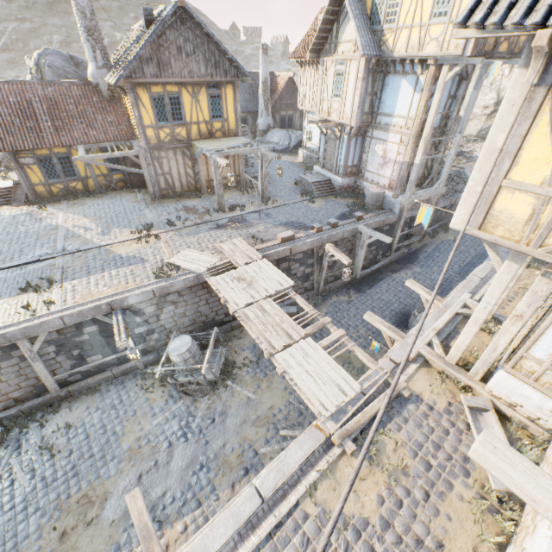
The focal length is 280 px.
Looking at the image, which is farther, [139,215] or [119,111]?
[119,111]

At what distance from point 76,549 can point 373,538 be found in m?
7.53

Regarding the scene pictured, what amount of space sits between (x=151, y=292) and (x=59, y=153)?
1228cm

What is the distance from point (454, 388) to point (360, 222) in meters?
9.38

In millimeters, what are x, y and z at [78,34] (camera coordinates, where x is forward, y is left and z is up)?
(61688, 44242, 54073)

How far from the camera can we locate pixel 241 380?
10.9m

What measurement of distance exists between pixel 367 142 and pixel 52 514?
2022 cm

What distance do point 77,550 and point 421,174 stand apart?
20456 millimetres

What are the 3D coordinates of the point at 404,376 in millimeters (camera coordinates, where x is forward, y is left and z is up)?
(7289, -3405, -2654)

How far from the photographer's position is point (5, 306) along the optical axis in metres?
9.41

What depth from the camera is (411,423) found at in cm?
639

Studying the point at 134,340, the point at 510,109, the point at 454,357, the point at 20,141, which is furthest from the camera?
the point at 20,141

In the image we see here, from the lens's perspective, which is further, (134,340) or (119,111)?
(119,111)

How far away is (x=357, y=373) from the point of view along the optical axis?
1109 cm

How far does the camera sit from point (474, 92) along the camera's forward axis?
13.0m

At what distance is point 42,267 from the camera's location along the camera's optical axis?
11219 mm

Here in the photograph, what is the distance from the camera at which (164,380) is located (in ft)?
35.5

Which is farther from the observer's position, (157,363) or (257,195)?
(257,195)

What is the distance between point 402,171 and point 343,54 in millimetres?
7004

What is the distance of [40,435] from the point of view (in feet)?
30.0

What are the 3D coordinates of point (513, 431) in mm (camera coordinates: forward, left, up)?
(6160, -5304, -3475)

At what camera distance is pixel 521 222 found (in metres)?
4.70

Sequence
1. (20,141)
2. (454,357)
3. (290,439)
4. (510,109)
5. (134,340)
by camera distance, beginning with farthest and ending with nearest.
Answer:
(20,141) → (134,340) → (290,439) → (454,357) → (510,109)
